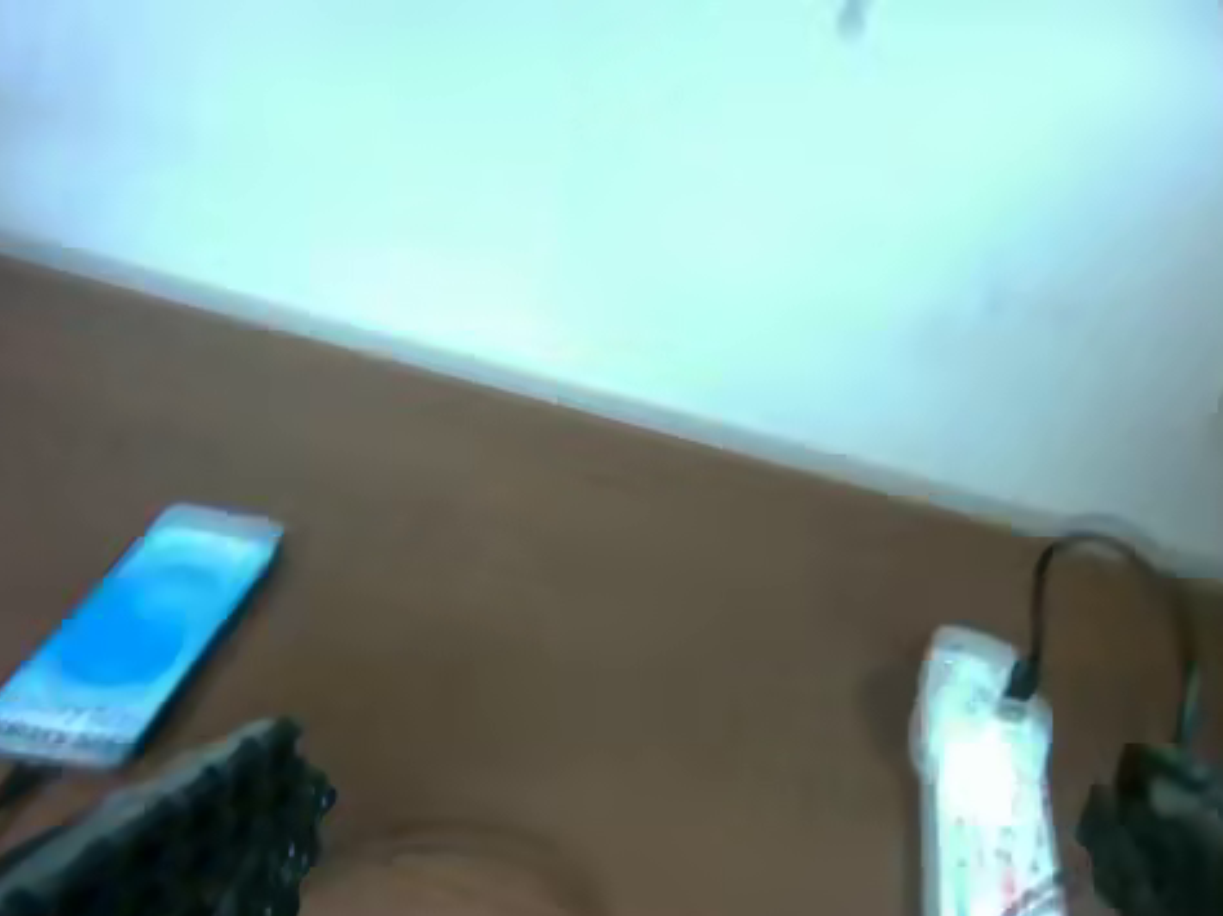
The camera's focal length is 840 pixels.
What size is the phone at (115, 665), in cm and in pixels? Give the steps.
Physical span ~ 16.9 cm
Opposite edges: (33, 759), (249, 516)
Span in the image = sqrt((249 - 33)**2 + (759 - 516)**2) = 325 px
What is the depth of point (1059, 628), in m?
0.60
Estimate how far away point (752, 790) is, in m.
0.45
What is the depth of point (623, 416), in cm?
69.8
